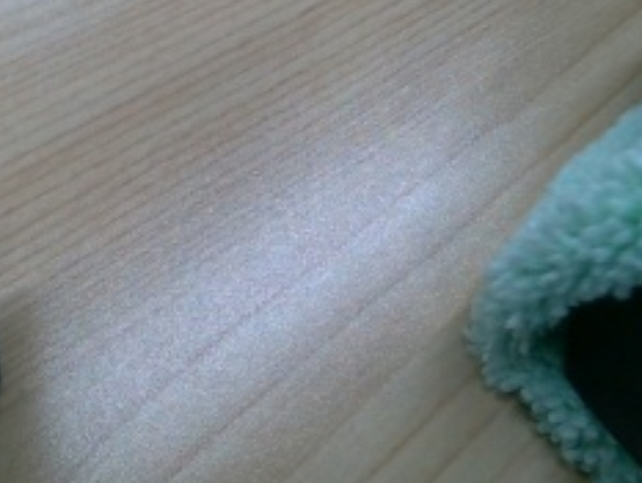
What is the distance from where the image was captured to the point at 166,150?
0.363 feet

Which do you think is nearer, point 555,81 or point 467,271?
point 467,271

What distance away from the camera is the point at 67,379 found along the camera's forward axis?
9.0 centimetres

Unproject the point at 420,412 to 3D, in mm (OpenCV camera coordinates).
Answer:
(15, 27, 97)

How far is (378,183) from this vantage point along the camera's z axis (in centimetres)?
11.4

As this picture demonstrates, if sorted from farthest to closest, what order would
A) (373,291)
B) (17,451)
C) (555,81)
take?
(555,81) > (373,291) > (17,451)

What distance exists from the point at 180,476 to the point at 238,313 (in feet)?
0.090

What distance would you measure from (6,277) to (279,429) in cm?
5.2

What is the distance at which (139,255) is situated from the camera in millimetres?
101

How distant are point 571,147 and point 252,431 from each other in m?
0.082

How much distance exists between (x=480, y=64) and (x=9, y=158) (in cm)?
9.5

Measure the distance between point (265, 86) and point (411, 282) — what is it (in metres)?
0.048

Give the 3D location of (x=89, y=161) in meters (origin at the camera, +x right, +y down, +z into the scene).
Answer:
(-0.043, -0.015, 0.107)

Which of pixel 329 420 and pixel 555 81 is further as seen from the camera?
pixel 555 81

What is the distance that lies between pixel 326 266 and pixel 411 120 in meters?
0.036

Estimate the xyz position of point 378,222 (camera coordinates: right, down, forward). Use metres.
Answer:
(0.010, -0.003, 0.110)

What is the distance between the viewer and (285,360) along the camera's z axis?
0.097 m

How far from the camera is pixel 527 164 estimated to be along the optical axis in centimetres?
12.1

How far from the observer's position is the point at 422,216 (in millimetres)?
112

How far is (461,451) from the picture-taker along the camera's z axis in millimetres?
95

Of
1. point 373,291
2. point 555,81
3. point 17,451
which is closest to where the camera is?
point 17,451

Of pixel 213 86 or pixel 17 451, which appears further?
pixel 213 86

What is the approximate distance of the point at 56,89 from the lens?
11.3cm
